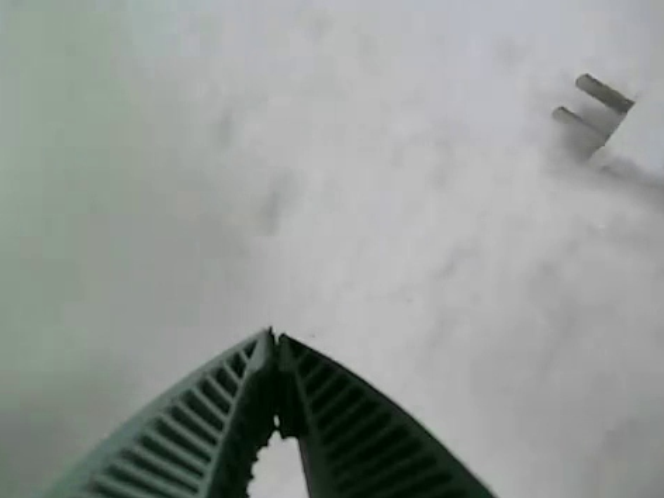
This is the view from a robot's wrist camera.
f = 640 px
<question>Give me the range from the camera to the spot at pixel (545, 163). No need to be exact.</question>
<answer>0.16m.</answer>
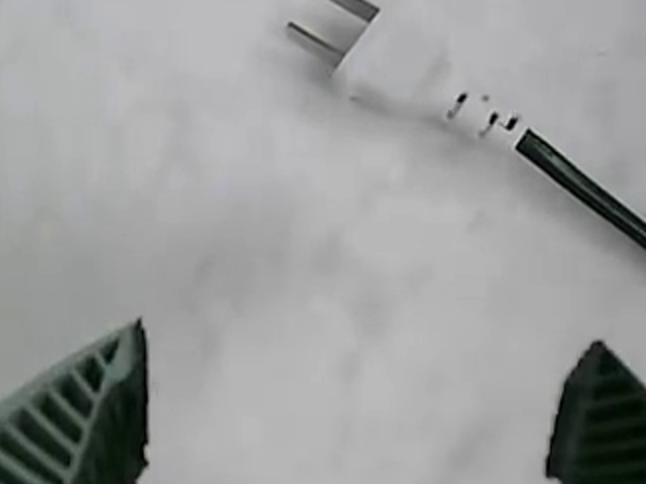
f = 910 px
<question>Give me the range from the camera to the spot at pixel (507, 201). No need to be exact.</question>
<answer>0.17m.</answer>
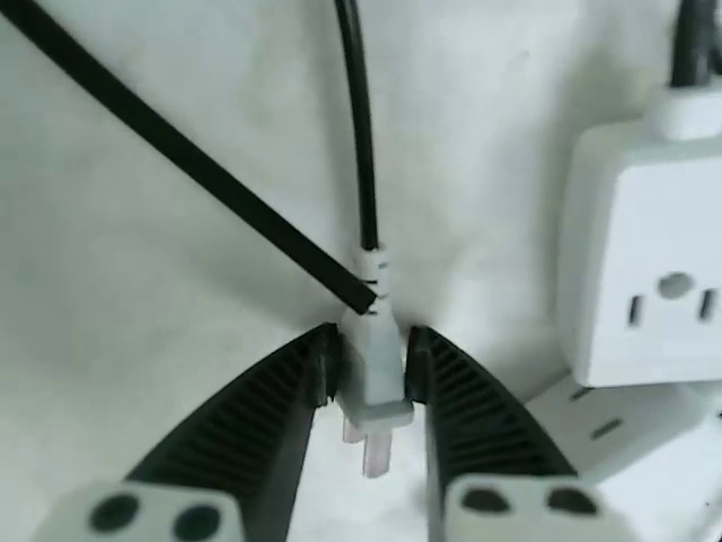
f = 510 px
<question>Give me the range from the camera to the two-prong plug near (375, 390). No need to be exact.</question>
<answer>0.12m.</answer>
